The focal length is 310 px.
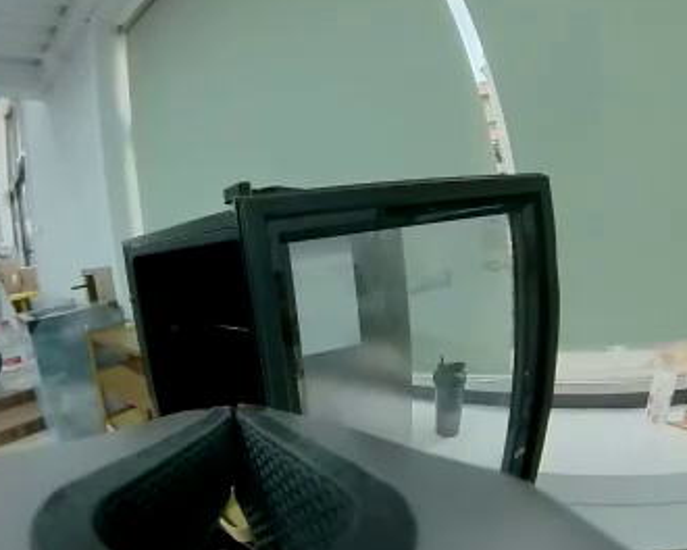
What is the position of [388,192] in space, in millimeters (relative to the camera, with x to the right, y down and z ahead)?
(41, -72, 281)

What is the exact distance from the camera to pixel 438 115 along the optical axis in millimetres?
884

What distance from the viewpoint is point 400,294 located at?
34.3 centimetres

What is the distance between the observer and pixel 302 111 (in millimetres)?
1044

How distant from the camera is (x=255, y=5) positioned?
1.006 m

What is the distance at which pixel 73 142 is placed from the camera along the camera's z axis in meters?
1.472

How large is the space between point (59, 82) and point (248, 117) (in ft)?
6.627

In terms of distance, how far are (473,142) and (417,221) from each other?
0.696 m

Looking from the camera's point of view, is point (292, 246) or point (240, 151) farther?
point (240, 151)

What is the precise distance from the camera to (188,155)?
1.314 meters

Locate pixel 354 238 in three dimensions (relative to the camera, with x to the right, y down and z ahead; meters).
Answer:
(0.012, -0.035, 0.307)

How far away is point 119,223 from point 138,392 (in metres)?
0.974

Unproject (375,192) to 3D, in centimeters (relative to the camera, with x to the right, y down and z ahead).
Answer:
(3.0, -7.1, 27.6)

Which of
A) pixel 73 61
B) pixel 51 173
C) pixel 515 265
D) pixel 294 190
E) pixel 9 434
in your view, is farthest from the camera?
pixel 51 173

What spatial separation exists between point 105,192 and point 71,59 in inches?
49.40

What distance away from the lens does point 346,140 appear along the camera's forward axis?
1.010 metres

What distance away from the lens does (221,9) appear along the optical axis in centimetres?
106.8

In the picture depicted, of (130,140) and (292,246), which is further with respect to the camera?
(130,140)

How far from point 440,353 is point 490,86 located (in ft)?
2.595

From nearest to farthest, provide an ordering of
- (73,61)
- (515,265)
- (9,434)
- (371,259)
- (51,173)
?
(371,259) → (515,265) → (9,434) → (73,61) → (51,173)

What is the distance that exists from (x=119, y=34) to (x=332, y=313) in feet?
7.877

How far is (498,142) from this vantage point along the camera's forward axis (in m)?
0.835

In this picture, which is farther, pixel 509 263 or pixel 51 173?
pixel 51 173
